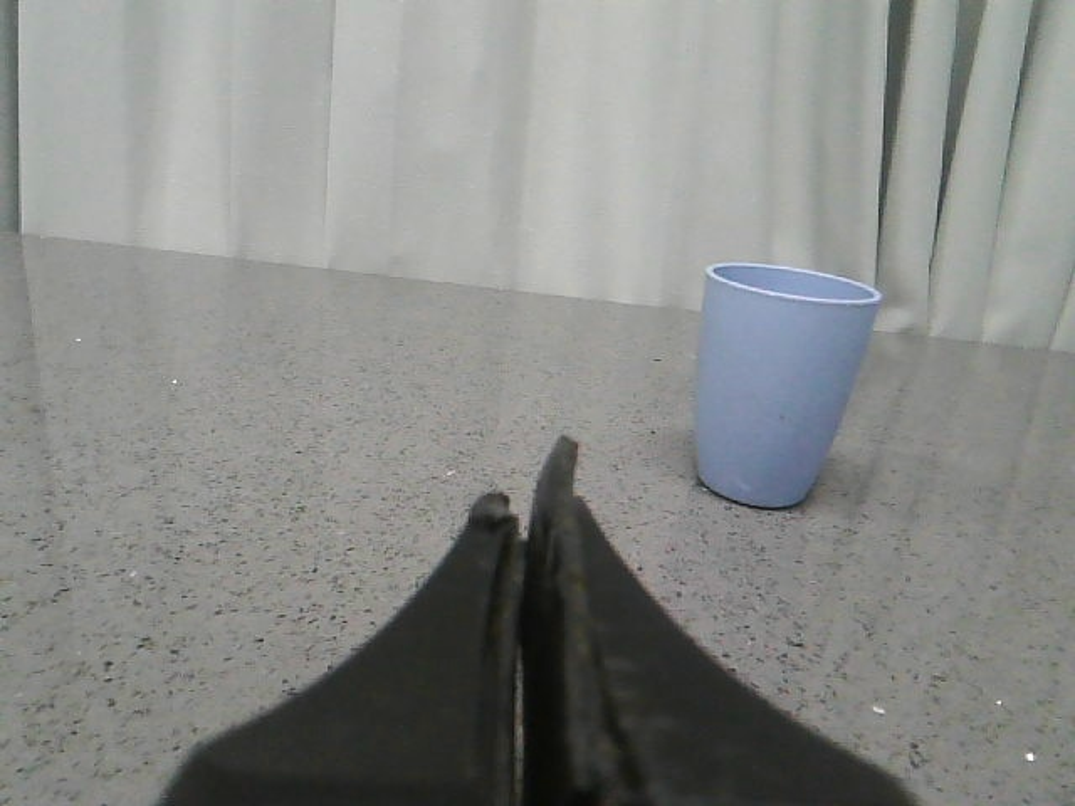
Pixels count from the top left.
Input: What's the biggest dimension of the blue cup? Give it in centimeters.
Output: 12 cm.
Input: please estimate depth for the blue cup
Give it in centimeters.
Output: 35 cm.
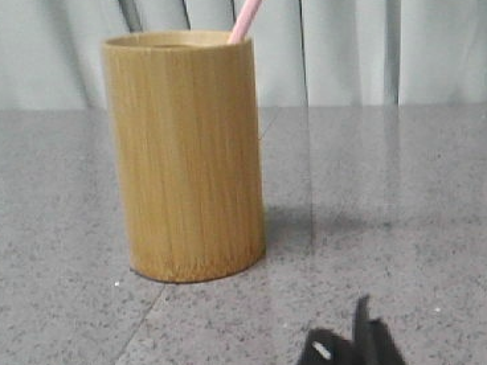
Input: What's the biggest dimension of the bamboo holder? Give it in centimeters.
Output: 15 cm.
Input: please estimate depth for the bamboo holder
Give it in centimeters.
Output: 33 cm.
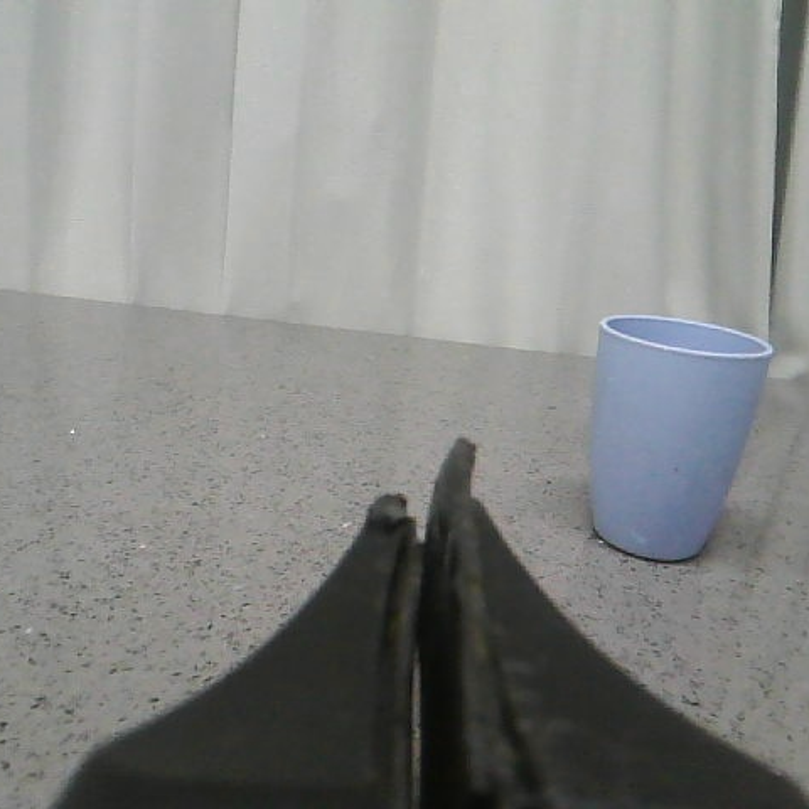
Input: please estimate depth for the blue cup
Give it in centimeters.
Output: 36 cm.
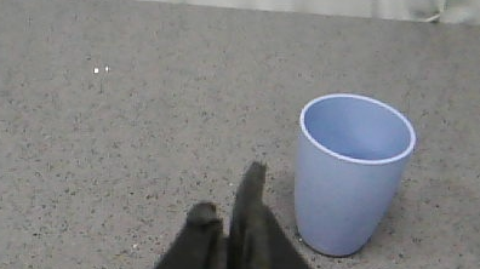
Input: please estimate depth for the blue cup
Give it in centimeters.
Output: 46 cm.
